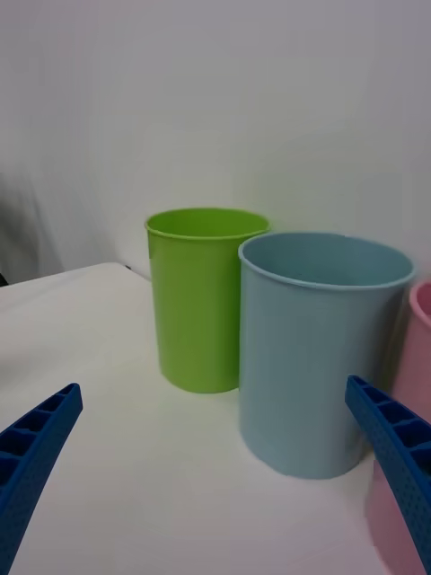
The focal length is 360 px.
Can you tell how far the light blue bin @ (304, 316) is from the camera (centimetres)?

approximately 28.8 centimetres

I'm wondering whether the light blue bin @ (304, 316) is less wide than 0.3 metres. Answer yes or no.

yes

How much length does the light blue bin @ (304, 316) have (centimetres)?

approximately 26.4 centimetres

